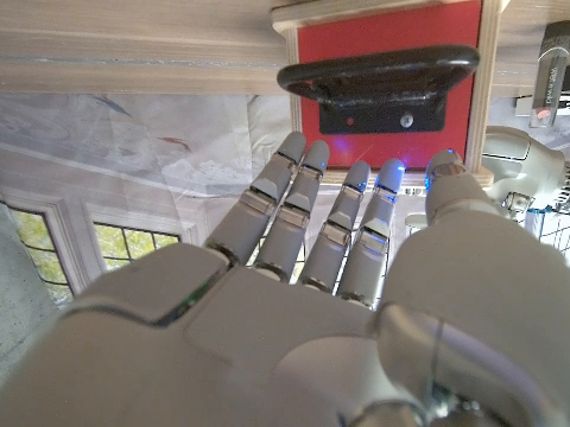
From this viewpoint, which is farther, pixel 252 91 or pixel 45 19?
pixel 252 91

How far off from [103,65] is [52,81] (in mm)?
156

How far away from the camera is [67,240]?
2.051 feet

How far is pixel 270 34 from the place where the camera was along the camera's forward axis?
23.7cm

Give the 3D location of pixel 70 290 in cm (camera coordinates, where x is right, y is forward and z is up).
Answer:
(-46.2, 66.1, -15.8)

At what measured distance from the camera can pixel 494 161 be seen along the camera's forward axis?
0.850ft

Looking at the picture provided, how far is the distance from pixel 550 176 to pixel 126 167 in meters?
0.685

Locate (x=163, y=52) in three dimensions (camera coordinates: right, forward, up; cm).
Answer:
(-11.8, 29.2, 14.8)

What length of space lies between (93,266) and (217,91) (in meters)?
0.442

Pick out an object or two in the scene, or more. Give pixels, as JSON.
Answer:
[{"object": "red drawer", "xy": [388, 42]}]

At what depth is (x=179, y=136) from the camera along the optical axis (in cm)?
58.2

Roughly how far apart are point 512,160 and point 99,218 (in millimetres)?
721

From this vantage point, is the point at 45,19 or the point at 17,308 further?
the point at 17,308

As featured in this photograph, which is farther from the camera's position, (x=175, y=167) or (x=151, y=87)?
(x=175, y=167)

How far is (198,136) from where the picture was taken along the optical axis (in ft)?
1.924

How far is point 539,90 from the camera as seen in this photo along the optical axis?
201 millimetres

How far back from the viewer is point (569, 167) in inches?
9.10

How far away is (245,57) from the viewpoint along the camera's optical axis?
0.997 ft
